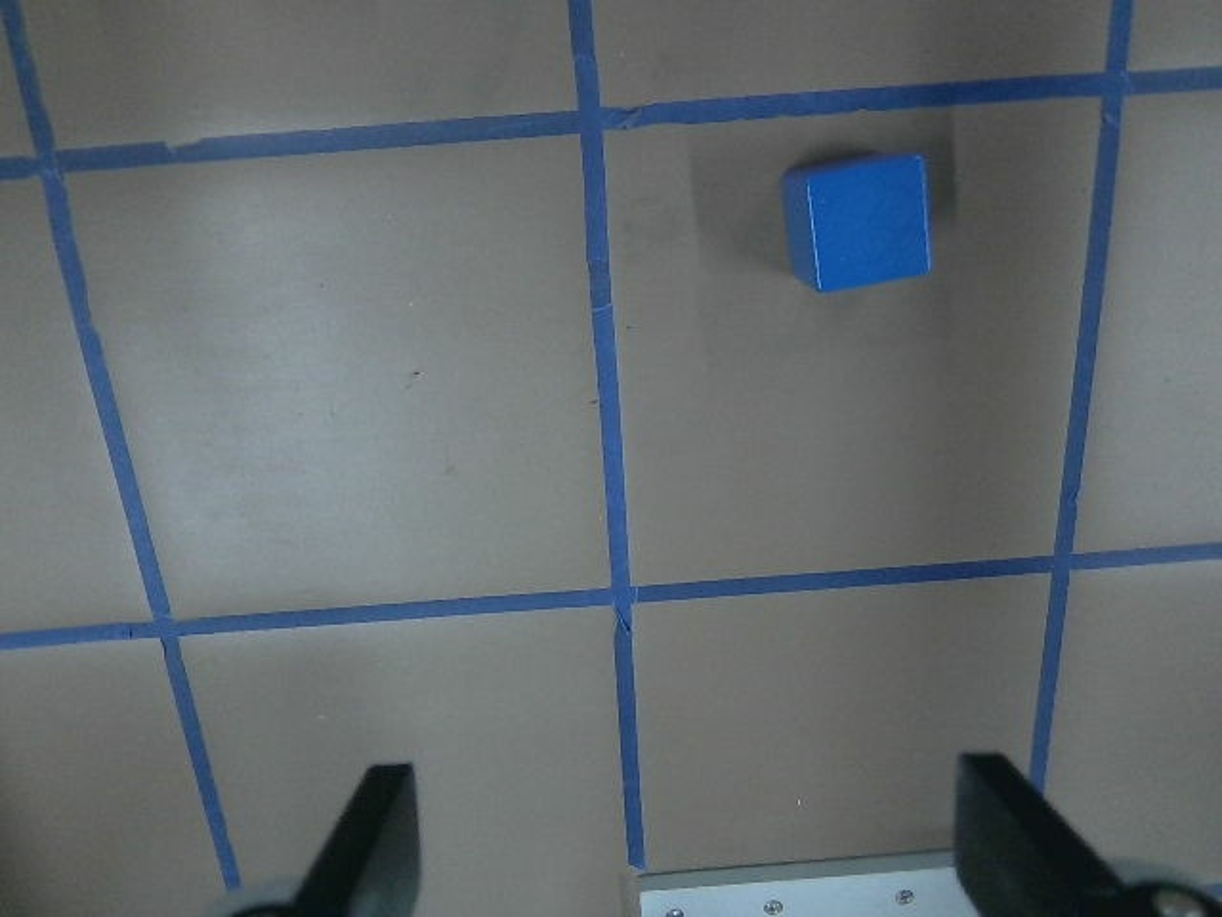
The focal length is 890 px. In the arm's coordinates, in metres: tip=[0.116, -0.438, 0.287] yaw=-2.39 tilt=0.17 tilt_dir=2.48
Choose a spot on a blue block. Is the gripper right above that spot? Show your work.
Blue block: at (860, 211)
Spot straight below the gripper: (626, 423)
Offset right in the picture ≈ 0.096 m
Offset up in the picture ≈ 0.099 m
Picture right, in the arm's axes = (cos(yaw), sin(yaw)) = (cos(-2.39), sin(-2.39)) = (-0.731, -0.683)
Picture up, in the arm's axes = (-sin(yaw), cos(yaw)) = (0.683, -0.731)
Move = offset right · picture right + offset up · picture up = 0.096 · (-0.731, -0.683) + 0.099 · (0.683, -0.731) = (-0.003, -0.138) m
Goal = tip + move = (0.116, -0.438) + (-0.003, -0.138) = (0.113, -0.576) m
Distance to move = √((-0.003)² + (-0.138)²) = 0.138 m
Lined up (within 0.02 m)? 0.138 ≥ 0.02, so no
